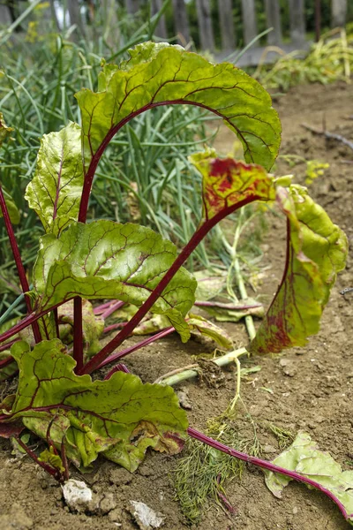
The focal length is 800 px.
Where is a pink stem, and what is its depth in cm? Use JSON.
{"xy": [161, 285], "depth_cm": 79.7}
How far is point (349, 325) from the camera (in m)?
1.120
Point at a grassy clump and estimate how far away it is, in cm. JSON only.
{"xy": [212, 467], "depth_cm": 85.9}
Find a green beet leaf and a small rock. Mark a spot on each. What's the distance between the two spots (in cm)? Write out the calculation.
Green beet leaf: at (175, 88), depth: about 80.6 cm
Small rock: at (146, 516), depth: about 80.2 cm
Difference across the image: about 43.0 cm
Depth difference = 80.6 - 80.2 = 0.4 cm
Total distance = sqrt(difference across the image^2 + depth difference^2) = sqrt(43.0^2 + 0.4^2) = 43.0 cm
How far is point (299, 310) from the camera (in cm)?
73.4
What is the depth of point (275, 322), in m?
0.765
